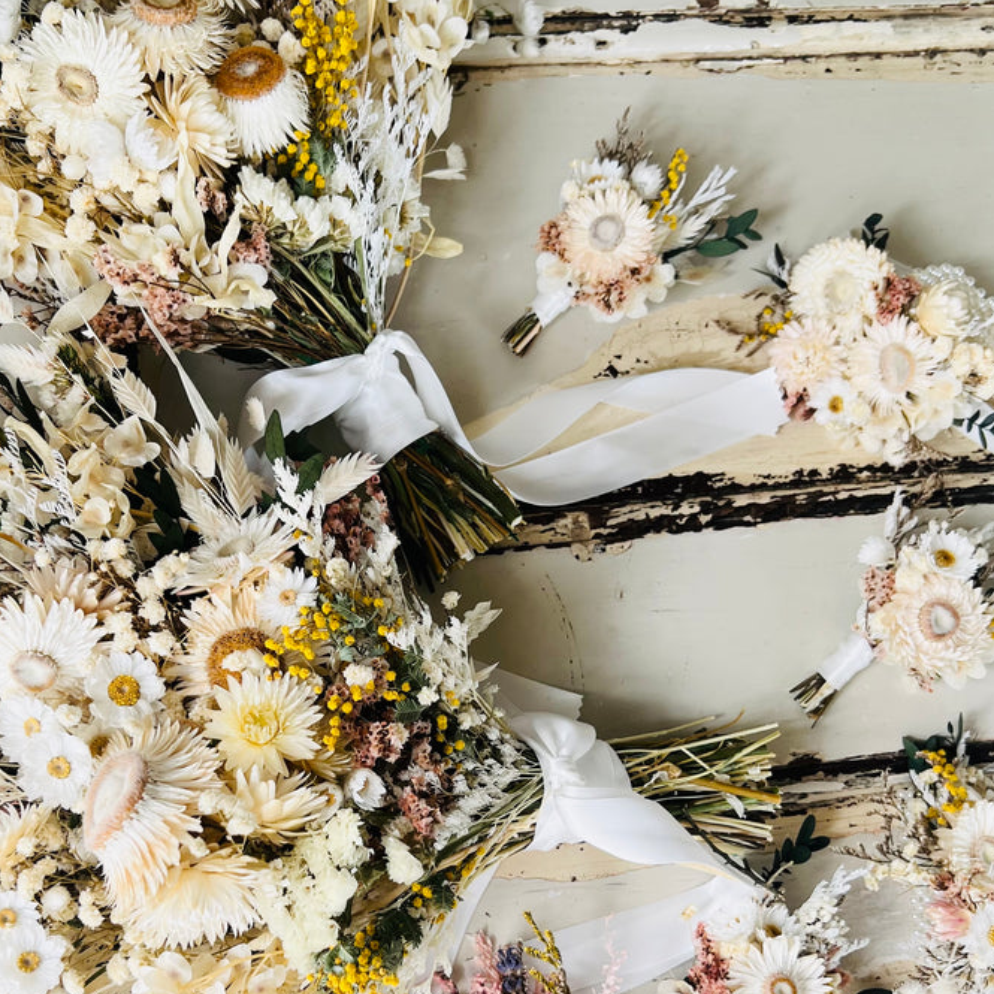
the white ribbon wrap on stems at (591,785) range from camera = 49.5 centimetres
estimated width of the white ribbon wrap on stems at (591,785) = 4.3 centimetres
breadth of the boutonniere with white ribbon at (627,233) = 5.8 centimetres
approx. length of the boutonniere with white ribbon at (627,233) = 10.2 centimetres
